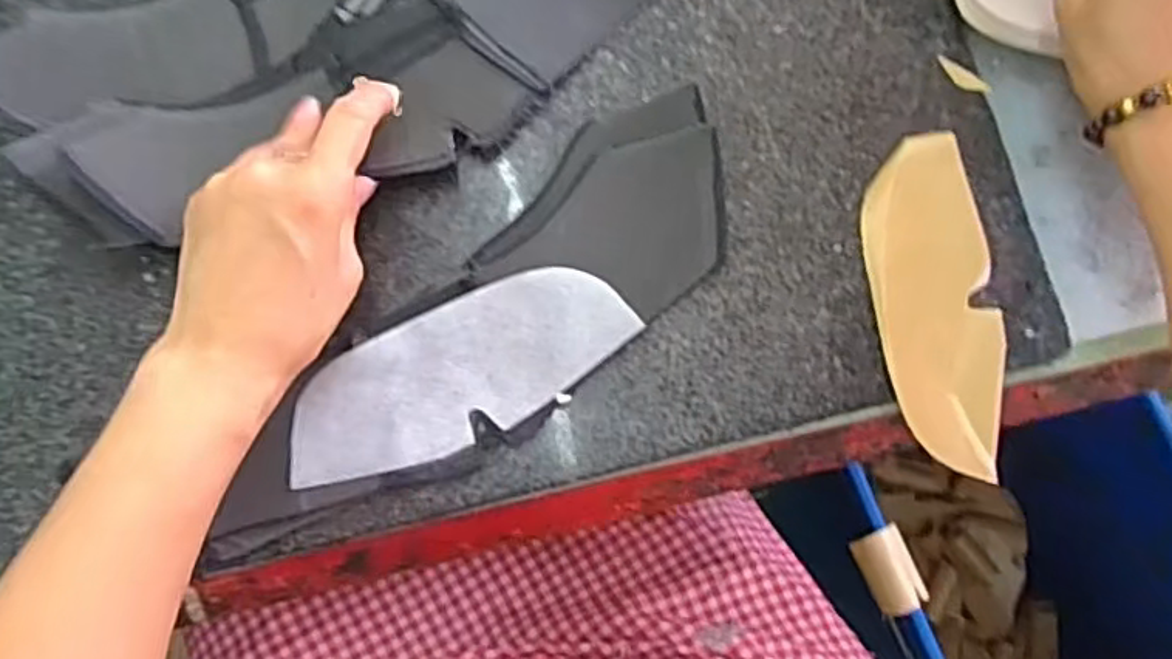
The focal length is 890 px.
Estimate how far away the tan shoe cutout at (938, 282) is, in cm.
41.6
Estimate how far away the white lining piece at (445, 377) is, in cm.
39.7
